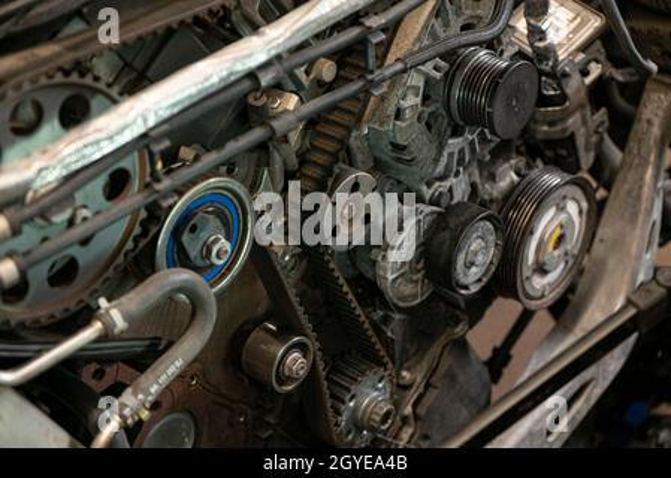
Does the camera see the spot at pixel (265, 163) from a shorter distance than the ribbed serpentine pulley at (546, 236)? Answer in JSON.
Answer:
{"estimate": true}
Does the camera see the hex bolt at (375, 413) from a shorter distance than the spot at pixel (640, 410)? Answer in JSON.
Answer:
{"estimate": true}
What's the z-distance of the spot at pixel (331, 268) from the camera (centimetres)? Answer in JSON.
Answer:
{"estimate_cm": 107.7}
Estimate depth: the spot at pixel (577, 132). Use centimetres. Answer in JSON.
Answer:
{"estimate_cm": 123.2}
